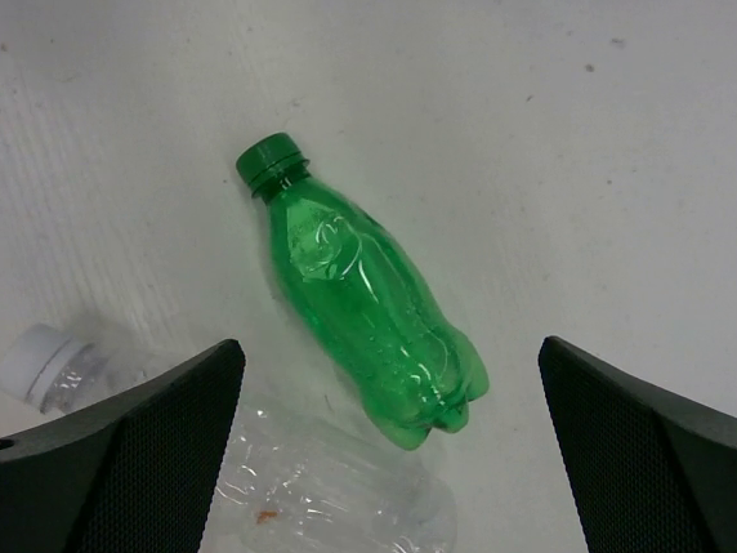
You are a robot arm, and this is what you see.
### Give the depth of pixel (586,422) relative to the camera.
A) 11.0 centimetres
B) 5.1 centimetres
A

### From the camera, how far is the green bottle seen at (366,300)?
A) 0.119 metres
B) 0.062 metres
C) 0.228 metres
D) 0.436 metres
C

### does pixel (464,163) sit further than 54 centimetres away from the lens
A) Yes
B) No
B

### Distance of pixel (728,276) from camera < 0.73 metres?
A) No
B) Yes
B

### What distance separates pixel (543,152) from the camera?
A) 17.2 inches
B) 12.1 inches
B

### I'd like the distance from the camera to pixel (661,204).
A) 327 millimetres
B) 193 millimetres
A

